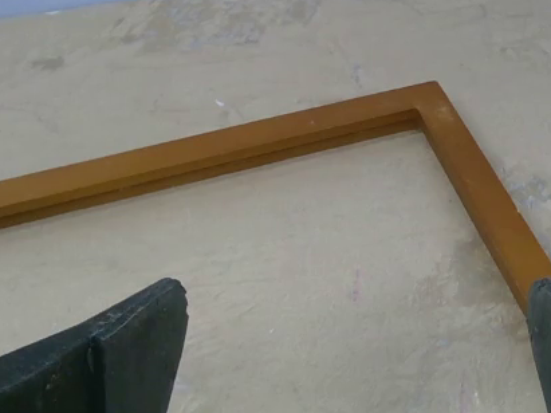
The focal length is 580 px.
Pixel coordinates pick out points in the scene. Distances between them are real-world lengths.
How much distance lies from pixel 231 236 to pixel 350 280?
6.7cm

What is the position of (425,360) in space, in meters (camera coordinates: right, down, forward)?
(0.064, 0.066, 0.241)

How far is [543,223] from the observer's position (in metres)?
0.277

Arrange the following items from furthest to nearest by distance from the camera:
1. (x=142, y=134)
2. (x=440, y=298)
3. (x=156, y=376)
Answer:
(x=142, y=134) → (x=440, y=298) → (x=156, y=376)

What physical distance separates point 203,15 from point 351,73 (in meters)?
0.133

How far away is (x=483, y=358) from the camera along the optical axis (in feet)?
0.777

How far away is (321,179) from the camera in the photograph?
31.9 centimetres

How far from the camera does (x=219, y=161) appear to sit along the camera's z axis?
0.326 m

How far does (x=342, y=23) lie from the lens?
415mm

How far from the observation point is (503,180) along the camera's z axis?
300 millimetres

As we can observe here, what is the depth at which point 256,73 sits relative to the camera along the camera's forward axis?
0.390 meters

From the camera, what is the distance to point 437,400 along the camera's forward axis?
229 millimetres

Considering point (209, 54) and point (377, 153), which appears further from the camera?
point (209, 54)

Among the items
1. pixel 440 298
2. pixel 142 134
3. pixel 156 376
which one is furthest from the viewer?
pixel 142 134

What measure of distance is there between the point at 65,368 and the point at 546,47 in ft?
1.216

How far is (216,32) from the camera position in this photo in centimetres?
42.8

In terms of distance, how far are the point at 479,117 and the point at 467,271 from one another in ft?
0.367

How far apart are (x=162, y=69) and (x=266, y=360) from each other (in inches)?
9.06

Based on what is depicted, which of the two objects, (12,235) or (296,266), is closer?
(296,266)

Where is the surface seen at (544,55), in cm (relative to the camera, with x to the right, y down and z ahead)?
(17.6, -9.9, 36.3)

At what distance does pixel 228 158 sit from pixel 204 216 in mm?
35

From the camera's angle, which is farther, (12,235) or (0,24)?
(0,24)

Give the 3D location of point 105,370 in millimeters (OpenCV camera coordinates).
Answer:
(-29, 29, 106)
